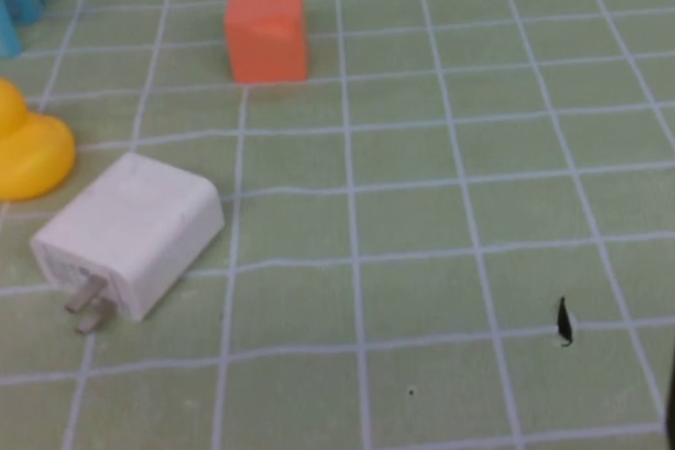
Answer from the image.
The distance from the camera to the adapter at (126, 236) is 12.0 in.
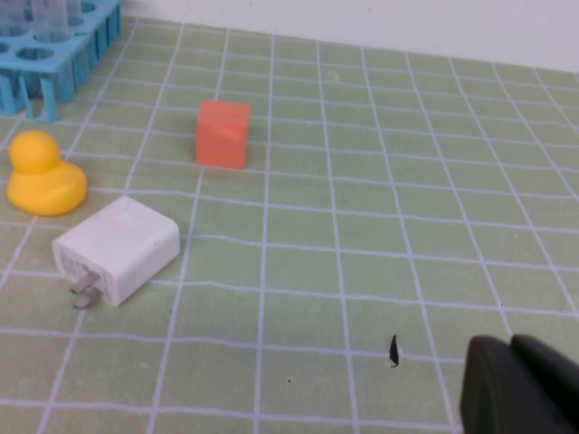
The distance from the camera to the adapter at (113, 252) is 11.8 in.
